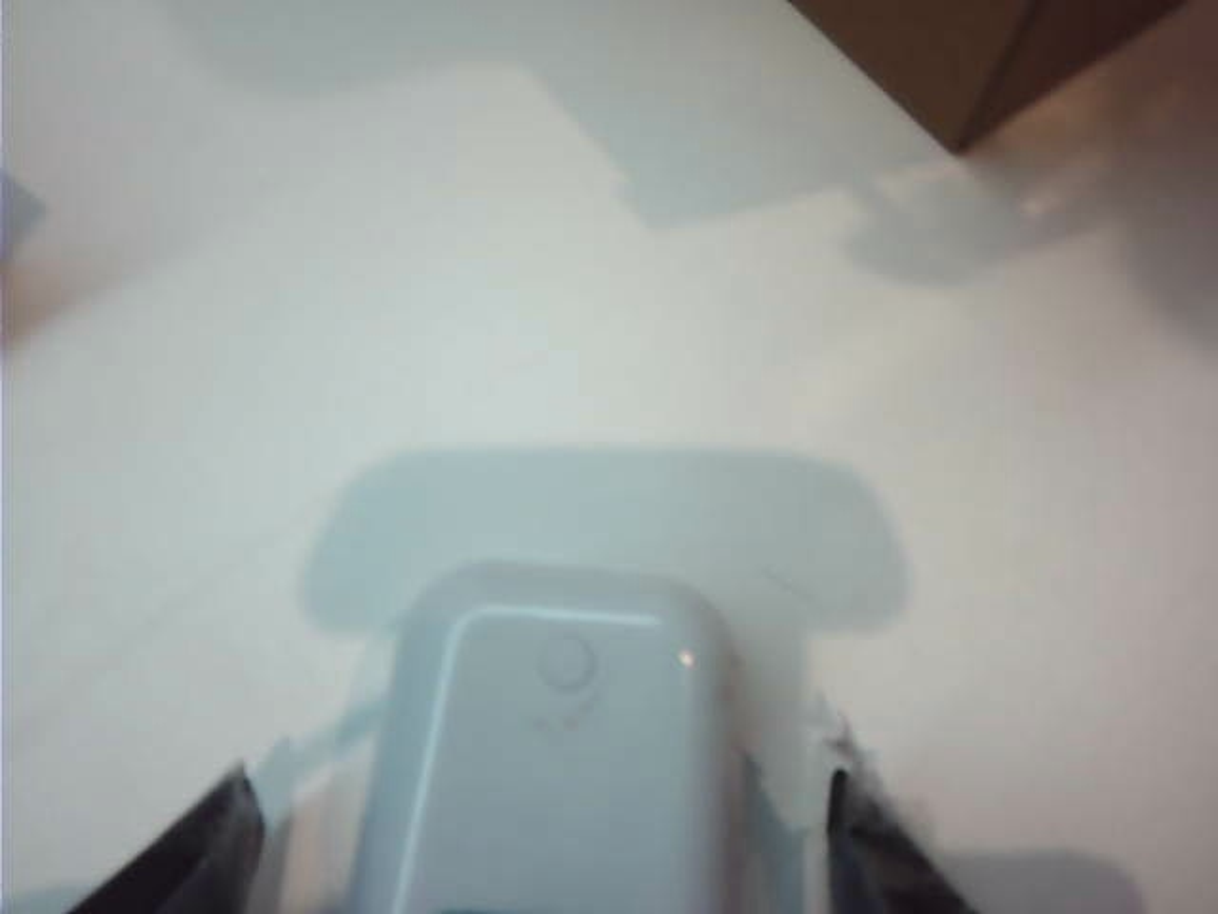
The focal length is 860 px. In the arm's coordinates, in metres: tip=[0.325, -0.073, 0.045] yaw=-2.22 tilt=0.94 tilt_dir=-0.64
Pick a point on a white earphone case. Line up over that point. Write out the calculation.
White earphone case: pixel (550, 764)
Where the gripper would land: (540, 805)
Gap right in the picture: about 0.001 m
Gap up in the picture: about 0.005 m
Picture right, in the arm's axes = (cos(yaw), sin(yaw)) = (cos(-2.22), sin(-2.22)) = (-0.605, -0.797)
Picture up, in the arm's axes = (-sin(yaw), cos(yaw)) = (0.797, -0.605)
Move = gap right * picture right + gap up * picture up = 0.001 * (-0.605, -0.797) + 0.005 * (0.797, -0.605) = (0.003, -0.004) m
Goal = tip + move = (0.325, -0.073) + (0.003, -0.004) = (0.328, -0.077) m
Distance to move = sqrt(0.003^2 + (-0.004)^2) = 0.005 m
Already lined up (within 0.02 m)? 0.005 < 0.02, so yes
